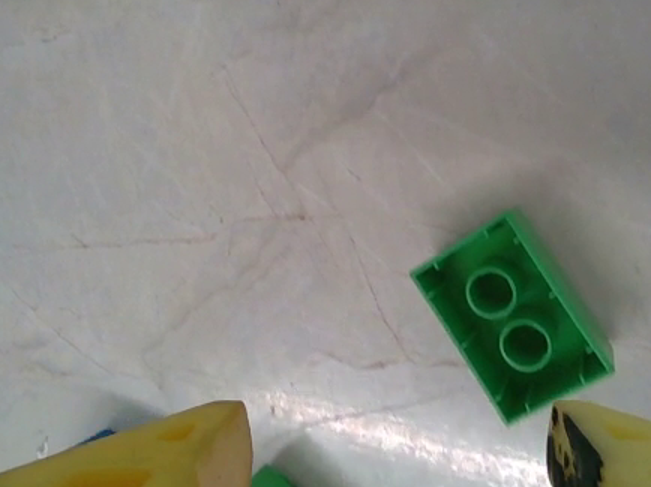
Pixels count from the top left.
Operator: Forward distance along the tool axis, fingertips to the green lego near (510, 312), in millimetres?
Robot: Approximately 61 mm
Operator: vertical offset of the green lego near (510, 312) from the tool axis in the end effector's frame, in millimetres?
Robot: 21 mm down
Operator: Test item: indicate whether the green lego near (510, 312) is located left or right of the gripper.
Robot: Right
